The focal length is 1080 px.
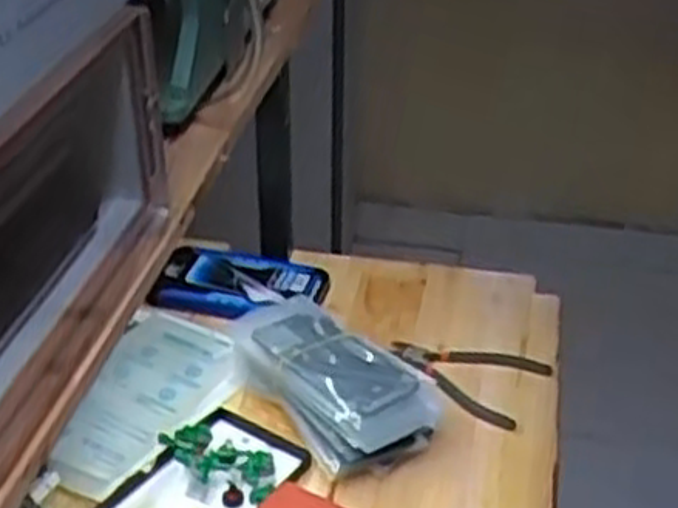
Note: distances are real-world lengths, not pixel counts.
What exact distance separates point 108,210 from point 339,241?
1.611m

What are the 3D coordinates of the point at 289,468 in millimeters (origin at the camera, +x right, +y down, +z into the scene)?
(-40, 173, 876)

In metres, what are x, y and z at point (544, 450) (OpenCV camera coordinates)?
(0.171, 0.163, 0.891)

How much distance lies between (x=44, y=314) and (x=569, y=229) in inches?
65.02

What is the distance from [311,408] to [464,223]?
1.297 m

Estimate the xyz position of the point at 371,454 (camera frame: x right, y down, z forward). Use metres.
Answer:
(0.025, 0.155, 0.834)

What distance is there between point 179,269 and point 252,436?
0.232 metres

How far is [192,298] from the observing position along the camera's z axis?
1032mm

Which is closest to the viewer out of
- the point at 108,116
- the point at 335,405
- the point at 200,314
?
the point at 108,116

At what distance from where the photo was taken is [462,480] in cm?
86.8

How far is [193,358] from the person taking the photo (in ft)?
3.166

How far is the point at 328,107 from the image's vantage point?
1.871m

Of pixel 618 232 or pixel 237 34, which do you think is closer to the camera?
pixel 237 34

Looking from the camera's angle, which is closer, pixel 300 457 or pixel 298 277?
pixel 300 457

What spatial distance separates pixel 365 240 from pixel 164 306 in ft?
3.870

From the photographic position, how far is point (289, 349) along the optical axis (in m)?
0.920

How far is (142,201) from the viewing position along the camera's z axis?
1.986 feet

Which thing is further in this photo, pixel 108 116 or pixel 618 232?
pixel 618 232

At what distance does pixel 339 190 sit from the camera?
205.8 cm

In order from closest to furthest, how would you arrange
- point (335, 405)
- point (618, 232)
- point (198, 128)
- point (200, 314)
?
point (198, 128), point (335, 405), point (200, 314), point (618, 232)

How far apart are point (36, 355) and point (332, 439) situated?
36.8 cm

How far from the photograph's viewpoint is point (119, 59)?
55.6 centimetres

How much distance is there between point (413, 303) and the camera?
1.026 meters
